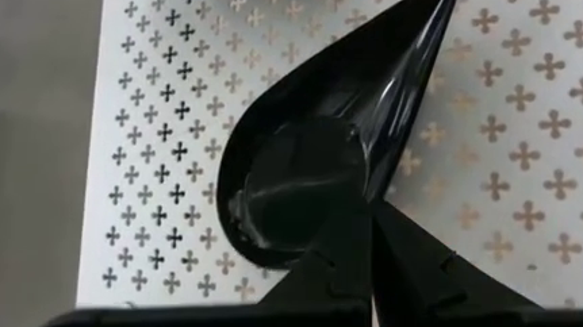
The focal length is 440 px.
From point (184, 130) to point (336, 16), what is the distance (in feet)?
0.236

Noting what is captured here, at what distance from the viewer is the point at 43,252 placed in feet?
5.632

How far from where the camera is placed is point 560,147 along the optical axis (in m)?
0.108

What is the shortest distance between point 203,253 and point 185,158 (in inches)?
1.42

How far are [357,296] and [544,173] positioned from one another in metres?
0.076

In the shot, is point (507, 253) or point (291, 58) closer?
point (507, 253)

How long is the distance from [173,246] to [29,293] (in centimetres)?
186.7

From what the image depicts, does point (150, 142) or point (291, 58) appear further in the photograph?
point (150, 142)

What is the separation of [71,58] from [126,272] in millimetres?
1843

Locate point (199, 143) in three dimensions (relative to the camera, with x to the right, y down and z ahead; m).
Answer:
(-0.034, -0.008, 0.167)

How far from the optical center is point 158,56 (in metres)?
0.183

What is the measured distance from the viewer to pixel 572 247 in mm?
104

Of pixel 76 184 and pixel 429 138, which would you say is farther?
pixel 76 184

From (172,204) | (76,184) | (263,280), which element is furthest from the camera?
(76,184)

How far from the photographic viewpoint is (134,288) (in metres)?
0.175

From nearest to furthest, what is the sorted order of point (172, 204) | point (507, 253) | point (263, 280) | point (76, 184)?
point (507, 253), point (263, 280), point (172, 204), point (76, 184)

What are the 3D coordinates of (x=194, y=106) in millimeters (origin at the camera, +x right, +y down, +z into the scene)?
(-37, -22, 171)

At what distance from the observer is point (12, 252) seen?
1.805m

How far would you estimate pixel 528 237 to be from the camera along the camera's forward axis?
0.110 metres

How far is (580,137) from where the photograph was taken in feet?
0.346

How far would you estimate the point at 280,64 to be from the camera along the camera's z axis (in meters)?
0.154

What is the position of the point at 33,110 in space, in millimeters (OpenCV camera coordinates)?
(-1037, -219, 1855)
